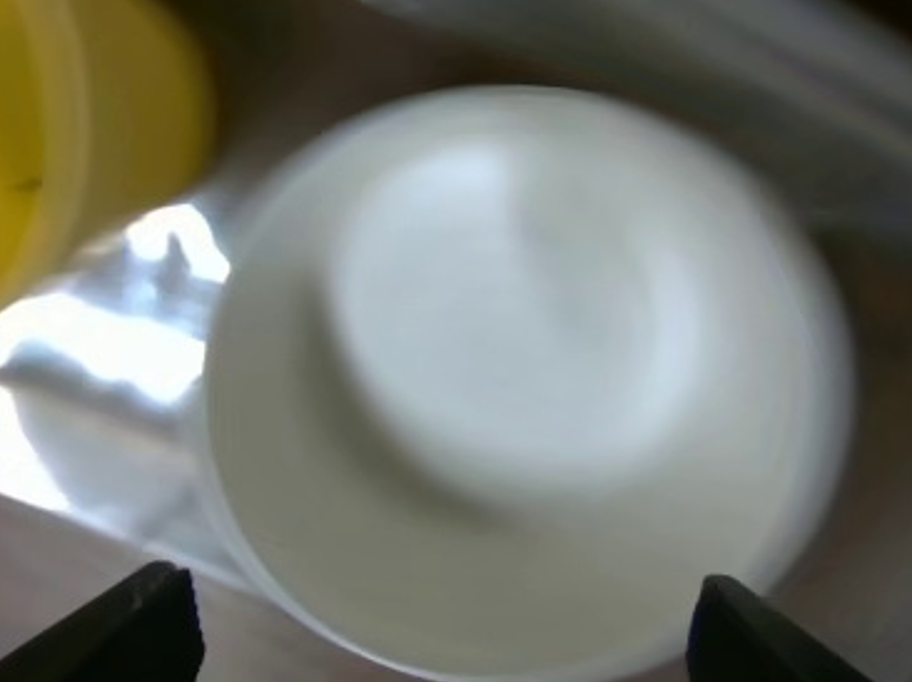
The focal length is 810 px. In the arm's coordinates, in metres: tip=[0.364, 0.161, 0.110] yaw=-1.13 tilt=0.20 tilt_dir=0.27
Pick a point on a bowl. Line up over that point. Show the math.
Bowl: pixel (517, 382)
Where the gripper would land: (419, 364)
Error right in the picture ≈ 0.026 m
Error up in the picture ≈ -0.003 m
Picture right, in the arm's axes = (cos(yaw), sin(yaw)) = (cos(-1.13), sin(-1.13)) = (0.427, -0.904)
Picture up, in the arm's axes = (-sin(yaw), cos(yaw)) = (0.904, 0.427)
Move = error right × picture right + error up × picture up = 0.026 × (0.427, -0.904) + (-0.003) × (0.904, 0.427) = (0.008, -0.025) m
New position = tip + move = (0.364, 0.161) + (0.008, -0.025) = (0.372, 0.136) m
Length of the move = √(0.008² + (-0.025)²) = 0.026 m
Lined up already (within 0.02 m)? 0.026 ≥ 0.02, so no
